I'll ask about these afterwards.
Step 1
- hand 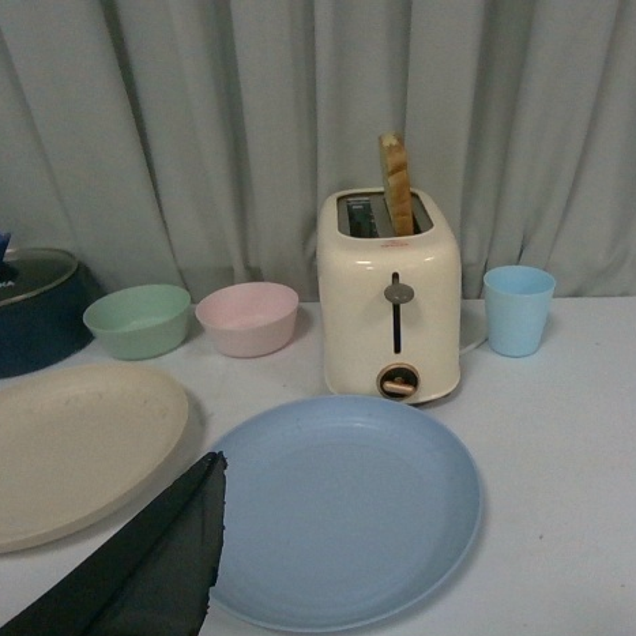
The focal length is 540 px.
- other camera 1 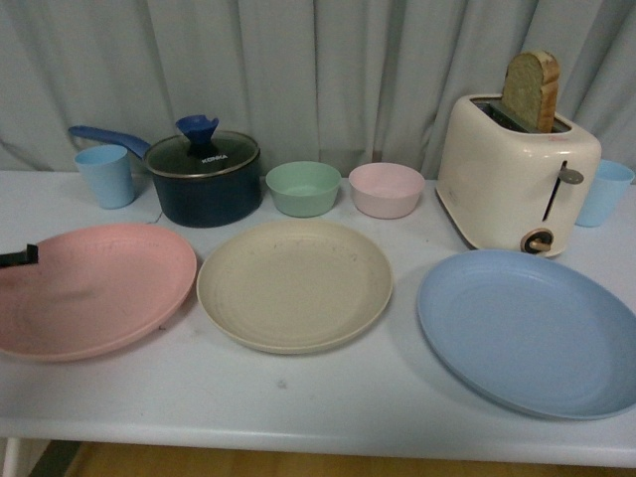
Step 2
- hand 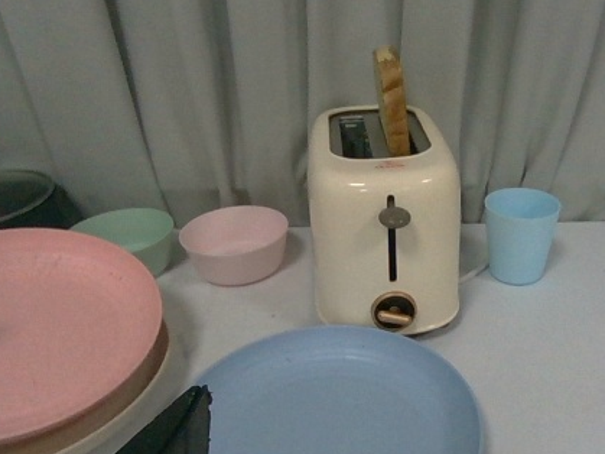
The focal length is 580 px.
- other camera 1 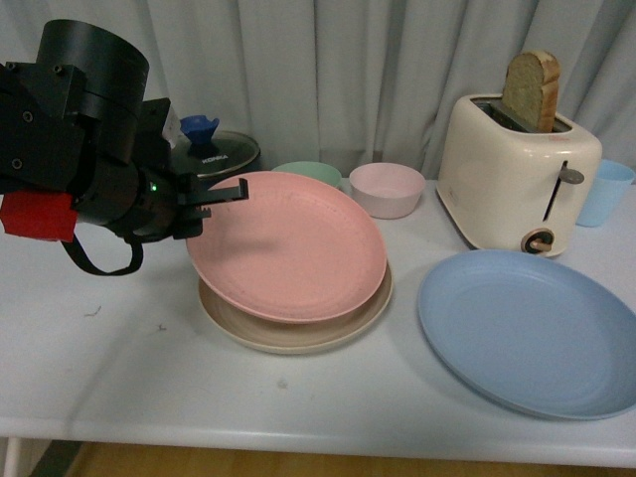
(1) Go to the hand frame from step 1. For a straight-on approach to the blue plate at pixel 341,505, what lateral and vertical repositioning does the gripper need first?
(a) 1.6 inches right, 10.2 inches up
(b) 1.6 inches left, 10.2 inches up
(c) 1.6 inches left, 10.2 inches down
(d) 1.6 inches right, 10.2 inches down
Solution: c
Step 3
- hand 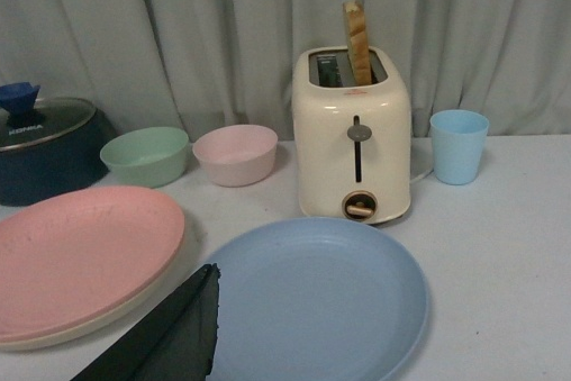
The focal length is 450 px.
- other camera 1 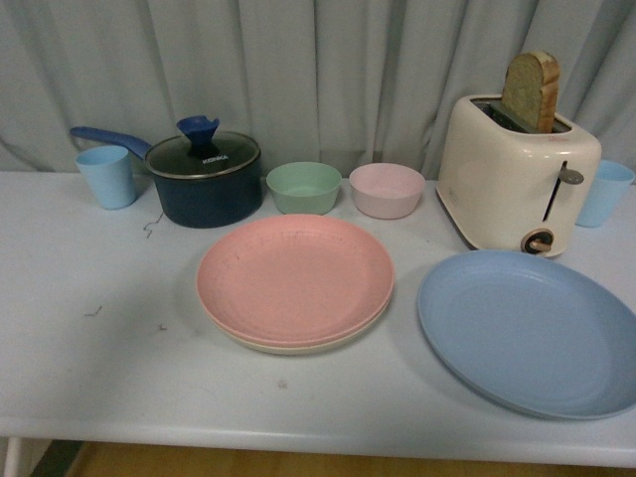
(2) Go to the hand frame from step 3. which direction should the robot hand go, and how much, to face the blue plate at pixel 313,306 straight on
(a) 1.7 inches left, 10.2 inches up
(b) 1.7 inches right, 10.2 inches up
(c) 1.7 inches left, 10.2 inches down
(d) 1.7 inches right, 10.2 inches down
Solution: c
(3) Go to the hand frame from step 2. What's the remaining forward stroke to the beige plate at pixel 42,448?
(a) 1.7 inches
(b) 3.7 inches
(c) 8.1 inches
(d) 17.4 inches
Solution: c
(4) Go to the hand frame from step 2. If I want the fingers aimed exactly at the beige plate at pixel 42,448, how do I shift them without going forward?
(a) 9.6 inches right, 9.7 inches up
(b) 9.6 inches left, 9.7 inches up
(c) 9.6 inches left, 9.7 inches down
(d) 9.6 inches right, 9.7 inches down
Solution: c
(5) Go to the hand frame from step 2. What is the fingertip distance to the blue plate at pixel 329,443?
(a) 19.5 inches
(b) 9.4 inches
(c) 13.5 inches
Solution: c
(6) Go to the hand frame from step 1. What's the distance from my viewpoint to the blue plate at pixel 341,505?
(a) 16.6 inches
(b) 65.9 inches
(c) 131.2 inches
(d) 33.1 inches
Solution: a
